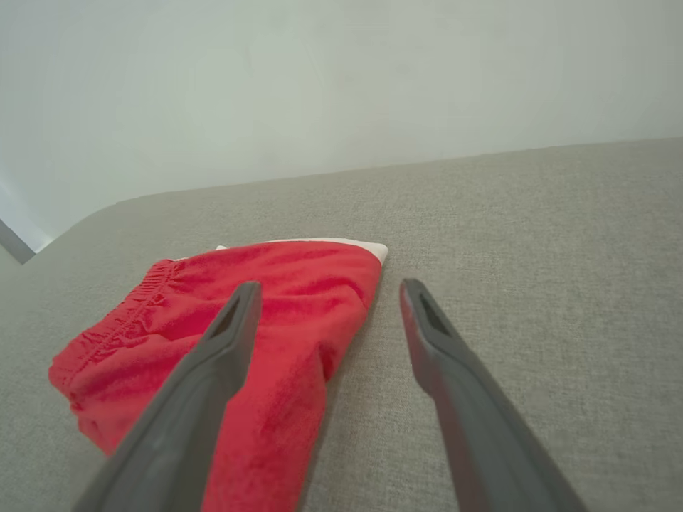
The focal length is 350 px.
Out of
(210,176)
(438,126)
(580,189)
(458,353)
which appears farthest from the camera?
(210,176)

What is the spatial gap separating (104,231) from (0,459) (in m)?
0.303

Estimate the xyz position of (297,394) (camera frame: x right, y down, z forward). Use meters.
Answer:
(-0.019, 0.060, 0.148)

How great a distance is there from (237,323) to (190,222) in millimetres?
341

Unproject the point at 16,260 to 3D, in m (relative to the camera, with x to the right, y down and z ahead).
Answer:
(-0.989, 0.013, 1.031)

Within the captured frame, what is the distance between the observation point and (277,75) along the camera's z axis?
1.743ft

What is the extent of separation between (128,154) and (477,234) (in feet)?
2.394

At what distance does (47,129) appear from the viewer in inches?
29.37

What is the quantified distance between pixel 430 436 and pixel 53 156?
99.3 centimetres

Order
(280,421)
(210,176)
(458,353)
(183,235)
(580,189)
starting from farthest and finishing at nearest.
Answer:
(210,176), (183,235), (580,189), (280,421), (458,353)

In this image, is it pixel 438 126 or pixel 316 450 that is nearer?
pixel 316 450

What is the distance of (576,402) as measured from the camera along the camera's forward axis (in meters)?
0.145

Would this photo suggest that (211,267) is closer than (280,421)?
No

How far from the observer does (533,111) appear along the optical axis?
45.7cm

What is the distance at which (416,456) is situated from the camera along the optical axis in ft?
0.480

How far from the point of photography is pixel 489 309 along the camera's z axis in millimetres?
193

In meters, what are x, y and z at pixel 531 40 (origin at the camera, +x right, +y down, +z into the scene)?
(0.222, -0.252, 0.416)

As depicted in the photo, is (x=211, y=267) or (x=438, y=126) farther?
(x=438, y=126)

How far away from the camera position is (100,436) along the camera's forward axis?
16.8 cm

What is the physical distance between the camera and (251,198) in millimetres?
405

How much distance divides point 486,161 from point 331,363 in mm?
280

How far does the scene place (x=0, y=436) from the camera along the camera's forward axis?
227 millimetres

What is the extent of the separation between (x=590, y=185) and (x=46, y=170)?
106.9 cm
